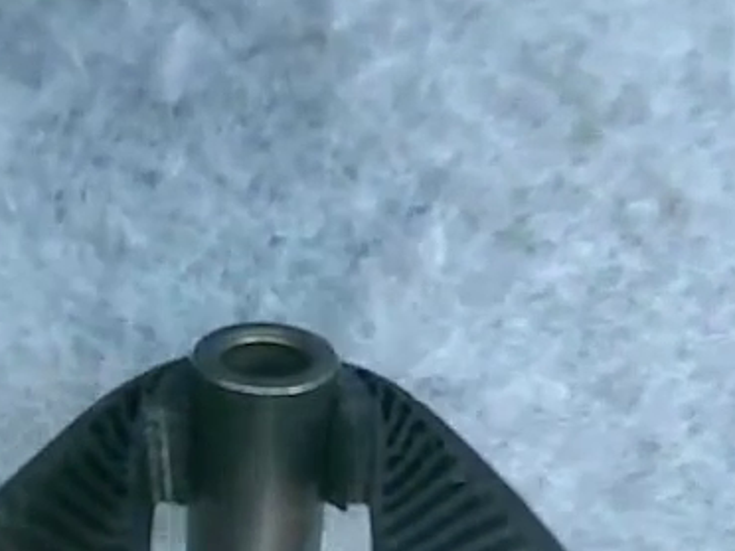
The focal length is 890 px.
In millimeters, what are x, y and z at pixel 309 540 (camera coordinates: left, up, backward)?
(8, -34, -118)

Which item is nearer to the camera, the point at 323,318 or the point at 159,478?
the point at 159,478

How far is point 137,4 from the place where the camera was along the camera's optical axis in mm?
122

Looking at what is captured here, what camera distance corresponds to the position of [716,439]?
0.467 ft

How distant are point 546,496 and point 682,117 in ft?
0.208

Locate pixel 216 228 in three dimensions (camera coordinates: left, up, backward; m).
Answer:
(0.022, 0.007, -0.132)

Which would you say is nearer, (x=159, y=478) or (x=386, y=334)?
(x=159, y=478)

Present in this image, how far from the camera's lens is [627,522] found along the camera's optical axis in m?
0.147

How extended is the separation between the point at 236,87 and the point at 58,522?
0.062m

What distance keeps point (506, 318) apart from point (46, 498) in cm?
7.0

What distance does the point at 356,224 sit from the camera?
0.131 metres

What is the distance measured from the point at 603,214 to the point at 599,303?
1.4cm

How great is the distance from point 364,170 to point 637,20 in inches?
1.71

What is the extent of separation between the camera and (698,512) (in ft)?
0.480

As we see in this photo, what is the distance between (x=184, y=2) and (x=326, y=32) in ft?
0.066

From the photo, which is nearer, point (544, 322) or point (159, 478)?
point (159, 478)

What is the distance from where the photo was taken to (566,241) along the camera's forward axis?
13.2 cm

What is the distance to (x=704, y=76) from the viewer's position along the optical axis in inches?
4.90

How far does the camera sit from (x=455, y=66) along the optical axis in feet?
0.407

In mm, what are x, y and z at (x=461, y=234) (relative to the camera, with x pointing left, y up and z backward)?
(-14, 6, -132)

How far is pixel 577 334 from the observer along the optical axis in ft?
0.449
